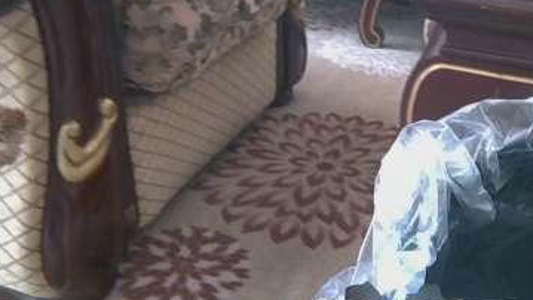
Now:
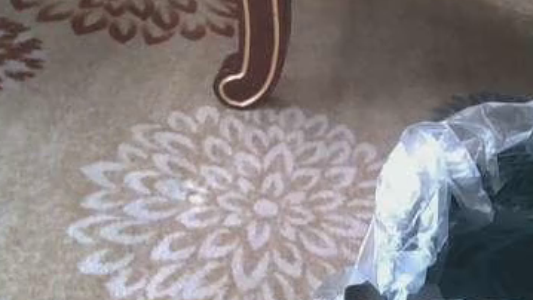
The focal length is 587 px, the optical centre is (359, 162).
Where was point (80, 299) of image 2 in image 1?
out of view
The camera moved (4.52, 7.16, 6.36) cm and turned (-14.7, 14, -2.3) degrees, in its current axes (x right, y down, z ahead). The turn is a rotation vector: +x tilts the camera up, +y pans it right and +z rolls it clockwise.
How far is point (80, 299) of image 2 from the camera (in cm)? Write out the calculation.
Same point in image 1: out of view, so can't triangulate
Estimated depth ≈ 60.5 cm
